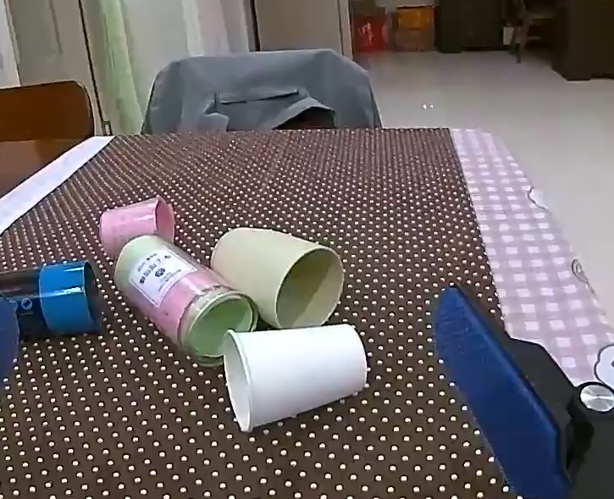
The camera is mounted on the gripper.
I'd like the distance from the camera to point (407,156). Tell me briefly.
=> Point (407,156) appears at a camera distance of 0.76 m.
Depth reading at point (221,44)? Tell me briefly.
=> The depth of point (221,44) is 2.75 m.
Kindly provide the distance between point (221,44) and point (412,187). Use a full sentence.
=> Measured in 3D, the distance from point (221,44) to point (412,187) is 2.41 m.
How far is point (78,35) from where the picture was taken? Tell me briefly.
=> Point (78,35) appears at a camera distance of 2.23 m.
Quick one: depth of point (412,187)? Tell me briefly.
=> The camera depth at point (412,187) is 0.67 m.
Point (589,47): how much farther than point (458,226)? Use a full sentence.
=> The depth gap between point (458,226) and the farther point (589,47) is 2.69 m.
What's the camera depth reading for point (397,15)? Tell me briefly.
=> The z-distance from the camera to point (397,15) is 4.45 m.
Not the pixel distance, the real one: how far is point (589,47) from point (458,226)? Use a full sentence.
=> The segment joining point (589,47) and point (458,226) has a length of 3.60 m.
